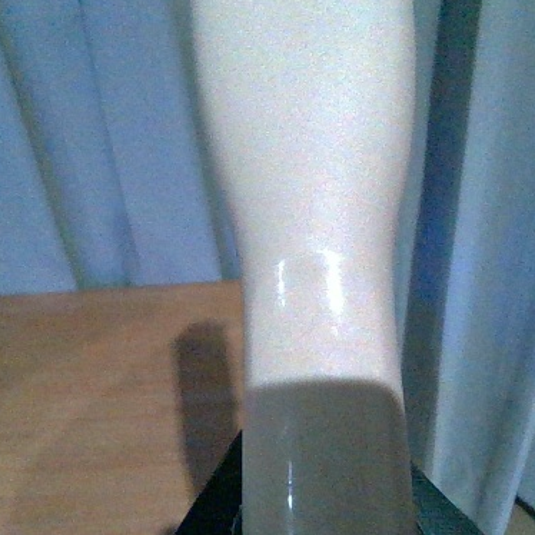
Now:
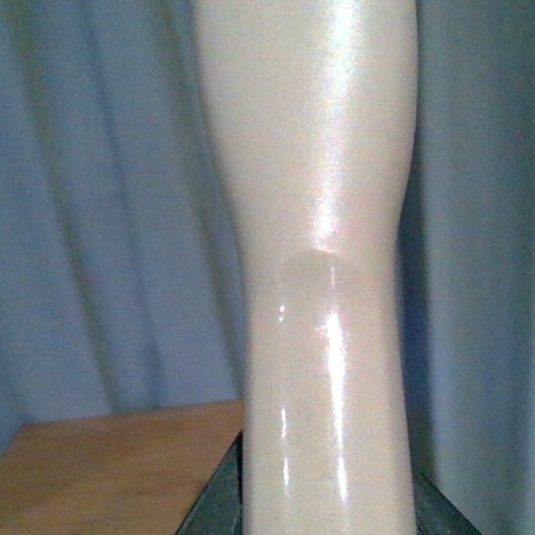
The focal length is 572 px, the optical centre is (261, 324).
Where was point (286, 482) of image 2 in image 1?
moved
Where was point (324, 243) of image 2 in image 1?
moved
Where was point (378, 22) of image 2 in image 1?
moved
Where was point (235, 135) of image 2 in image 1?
moved
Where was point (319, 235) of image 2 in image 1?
moved
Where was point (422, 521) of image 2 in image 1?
on the gripper
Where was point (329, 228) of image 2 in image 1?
moved
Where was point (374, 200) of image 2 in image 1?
moved
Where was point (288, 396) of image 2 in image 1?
moved
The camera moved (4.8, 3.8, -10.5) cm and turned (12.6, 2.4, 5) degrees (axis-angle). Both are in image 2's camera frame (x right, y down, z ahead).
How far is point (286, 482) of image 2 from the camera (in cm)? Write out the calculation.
In image 1: it moved, so can't triangulate
Depth by eye ≈ 7.3 cm
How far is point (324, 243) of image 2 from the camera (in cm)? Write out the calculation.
In image 1: it moved, so can't triangulate
Depth by eye ≈ 8.3 cm
